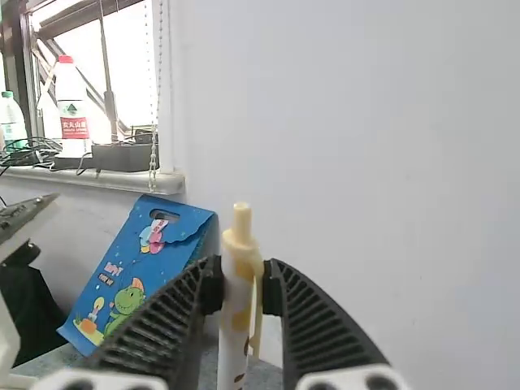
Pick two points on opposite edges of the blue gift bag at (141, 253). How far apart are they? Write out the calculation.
Actual size ≈ 27.5 cm
Edge pixels: (71, 311), (198, 208)
Apparent size = √((198 - 71)² + (311 - 208)²) = 164 px
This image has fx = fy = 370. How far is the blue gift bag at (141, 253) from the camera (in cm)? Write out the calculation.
Depth = focal length · actual size / apparent size = 370 · 27.5 / 164 = 62.0 cm
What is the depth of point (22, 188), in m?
0.99
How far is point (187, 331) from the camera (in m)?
0.09
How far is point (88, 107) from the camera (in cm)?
87.3
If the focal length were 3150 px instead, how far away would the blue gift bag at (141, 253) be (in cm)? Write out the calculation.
Depth = focal length · actual size / apparent size = 3150 · 27.5 / 164 = 528.2 cm
